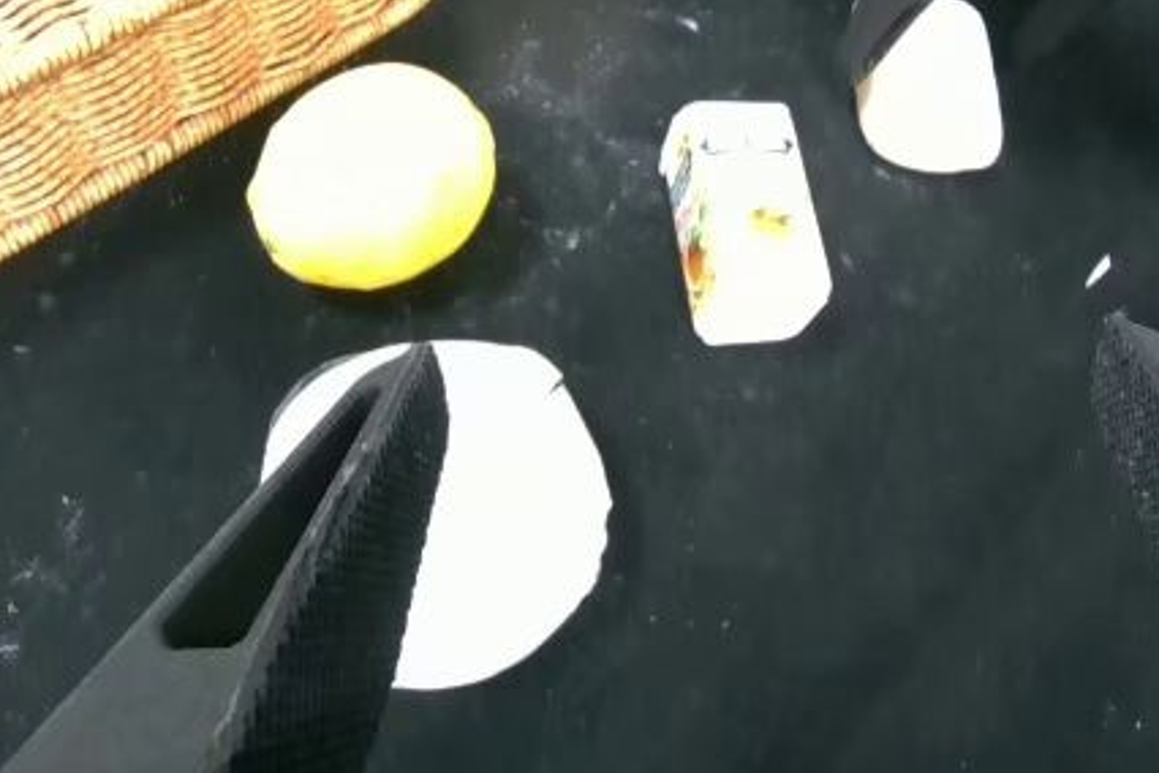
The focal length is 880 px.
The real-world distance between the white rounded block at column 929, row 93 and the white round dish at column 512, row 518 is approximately 258 millimetres.
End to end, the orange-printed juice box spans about 89 millimetres.
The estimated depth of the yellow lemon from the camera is 266 millimetres.
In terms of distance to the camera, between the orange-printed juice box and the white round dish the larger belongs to the orange-printed juice box.
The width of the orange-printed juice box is 51 millimetres.
